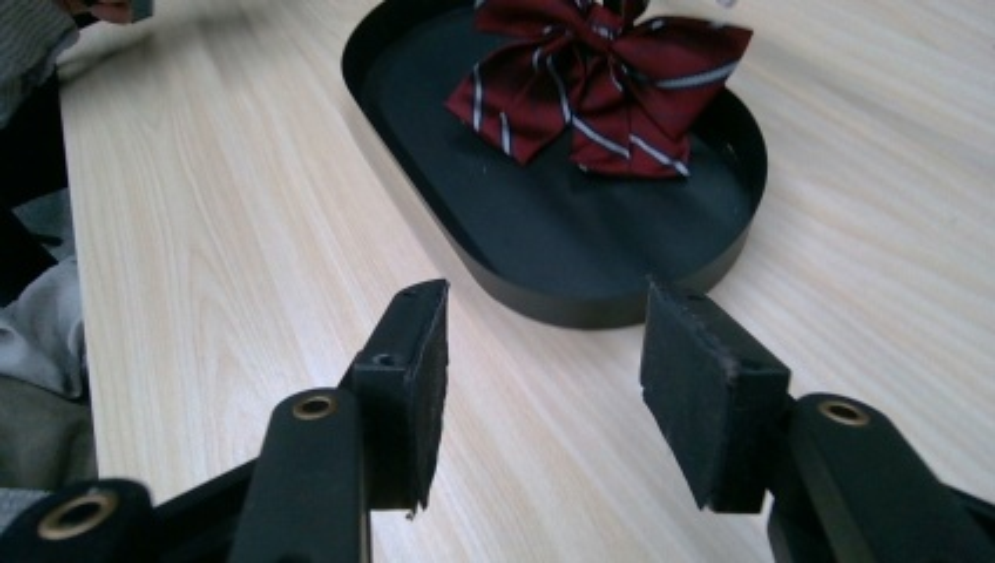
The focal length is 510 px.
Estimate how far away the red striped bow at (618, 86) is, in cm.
27.1
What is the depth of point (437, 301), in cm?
9.4
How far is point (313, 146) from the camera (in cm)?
33.4
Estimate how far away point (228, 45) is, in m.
0.423
